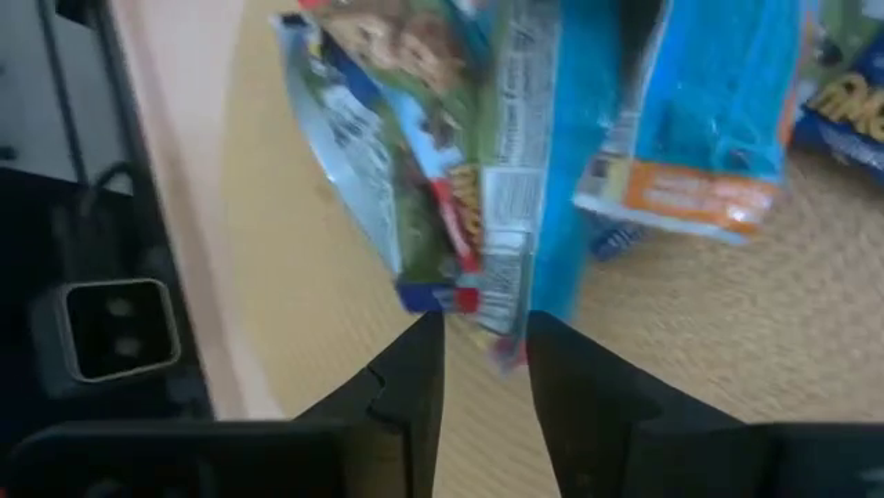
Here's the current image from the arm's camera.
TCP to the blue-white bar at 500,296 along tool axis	10 mm.
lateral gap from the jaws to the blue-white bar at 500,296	Right by 4 mm.
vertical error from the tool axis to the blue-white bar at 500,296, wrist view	Up by 4 mm.
